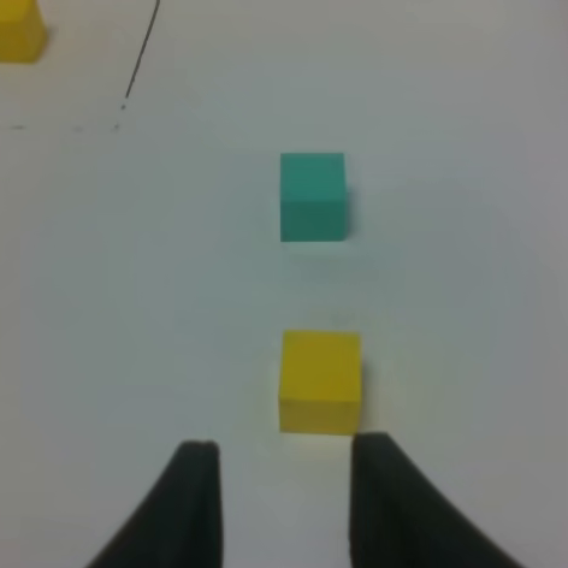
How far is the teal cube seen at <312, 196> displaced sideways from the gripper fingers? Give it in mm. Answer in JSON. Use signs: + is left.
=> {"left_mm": -32}
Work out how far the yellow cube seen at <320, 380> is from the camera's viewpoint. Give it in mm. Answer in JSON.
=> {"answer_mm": 342}
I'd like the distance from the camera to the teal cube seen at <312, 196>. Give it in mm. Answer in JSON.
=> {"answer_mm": 412}
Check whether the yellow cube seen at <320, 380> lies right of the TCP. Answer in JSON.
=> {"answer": true}
